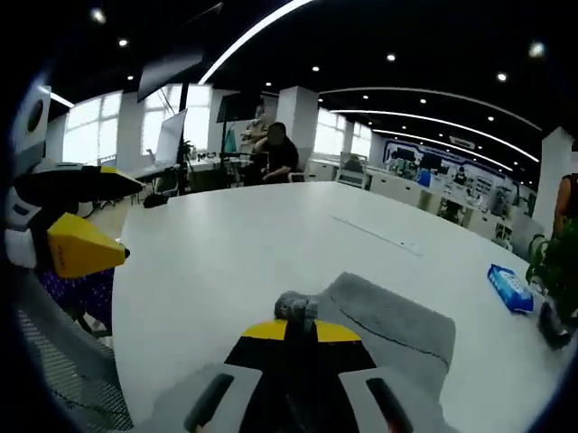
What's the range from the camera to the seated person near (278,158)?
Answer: 78.9 in
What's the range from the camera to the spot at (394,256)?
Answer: 14.9 in
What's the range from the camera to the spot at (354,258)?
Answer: 14.2 in
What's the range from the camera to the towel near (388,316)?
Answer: 6.5 in
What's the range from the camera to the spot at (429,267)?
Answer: 13.5 in
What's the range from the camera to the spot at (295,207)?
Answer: 24.7 in
